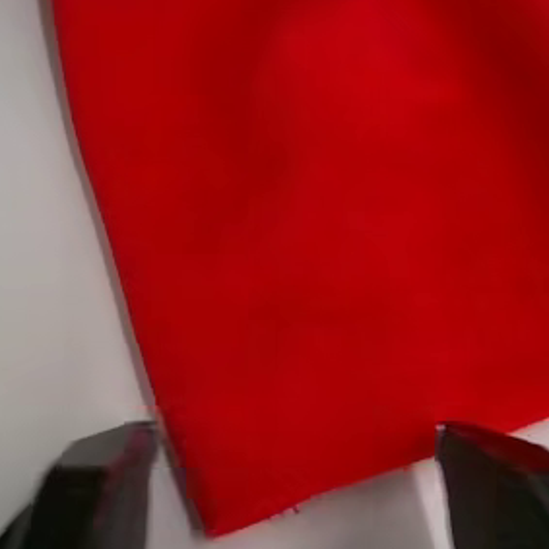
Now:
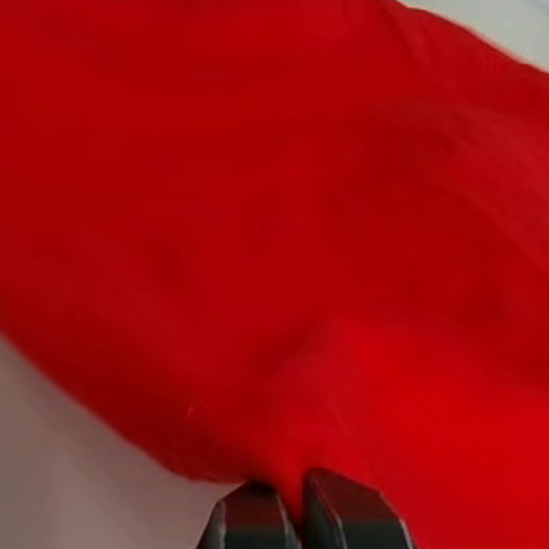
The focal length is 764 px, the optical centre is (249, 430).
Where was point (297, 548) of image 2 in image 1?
on the gripper
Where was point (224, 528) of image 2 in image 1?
on the gripper
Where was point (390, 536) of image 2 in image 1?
on the gripper
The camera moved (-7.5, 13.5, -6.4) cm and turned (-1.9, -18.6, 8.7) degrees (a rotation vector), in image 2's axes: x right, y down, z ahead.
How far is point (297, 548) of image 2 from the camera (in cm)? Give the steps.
Match in image 1: it moves with the camera, so can't triangulate
Estimated depth ≈ 7.4 cm
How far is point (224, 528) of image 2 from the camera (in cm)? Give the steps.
Match in image 1: it moves with the camera, so can't triangulate
Estimated depth ≈ 7.4 cm
